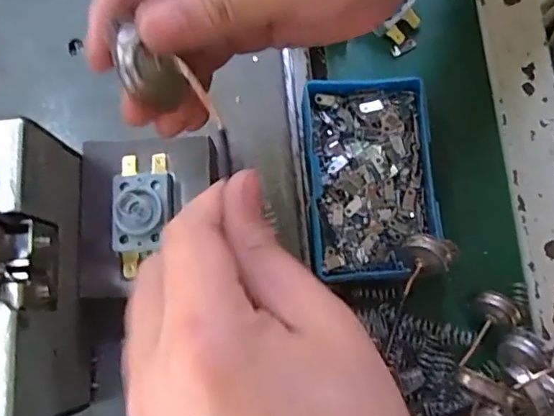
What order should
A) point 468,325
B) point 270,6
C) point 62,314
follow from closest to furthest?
point 270,6 → point 62,314 → point 468,325

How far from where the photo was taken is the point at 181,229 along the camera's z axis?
162 mm

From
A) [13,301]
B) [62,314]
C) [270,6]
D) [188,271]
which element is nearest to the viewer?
[188,271]

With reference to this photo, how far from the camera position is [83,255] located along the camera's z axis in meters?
0.260

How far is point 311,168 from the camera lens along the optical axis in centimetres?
29.7

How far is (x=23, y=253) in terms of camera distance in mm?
218

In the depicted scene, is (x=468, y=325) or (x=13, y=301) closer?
(x=13, y=301)

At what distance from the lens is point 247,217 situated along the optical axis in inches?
6.74

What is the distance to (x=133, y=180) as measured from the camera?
0.260 m

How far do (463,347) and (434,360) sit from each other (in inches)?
0.72

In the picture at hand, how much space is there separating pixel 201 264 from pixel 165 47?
0.256 feet

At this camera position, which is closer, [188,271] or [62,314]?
[188,271]

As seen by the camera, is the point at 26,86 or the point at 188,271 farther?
the point at 26,86

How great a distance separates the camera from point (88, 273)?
0.853 feet

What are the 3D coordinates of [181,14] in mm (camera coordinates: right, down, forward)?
(-32, -65, 180)

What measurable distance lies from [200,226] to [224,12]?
76 mm

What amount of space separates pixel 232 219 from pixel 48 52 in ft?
0.690

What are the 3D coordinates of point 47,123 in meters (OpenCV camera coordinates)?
(-0.131, -0.048, 0.306)

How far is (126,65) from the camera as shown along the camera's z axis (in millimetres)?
183

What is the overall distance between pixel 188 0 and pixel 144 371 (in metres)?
0.120

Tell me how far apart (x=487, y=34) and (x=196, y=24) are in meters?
0.225

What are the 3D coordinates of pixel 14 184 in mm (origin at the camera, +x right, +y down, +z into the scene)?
(-105, -9, 213)

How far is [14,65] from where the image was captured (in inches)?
12.29
